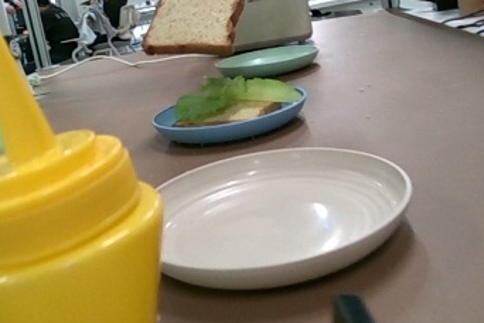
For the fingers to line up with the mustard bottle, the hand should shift 1.9 centimeters to the left.
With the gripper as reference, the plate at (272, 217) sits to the right.
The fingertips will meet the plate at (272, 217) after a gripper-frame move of 5.4 centimeters to the right, 4.9 centimeters down and 23.3 centimeters forward.
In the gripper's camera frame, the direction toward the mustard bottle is up.
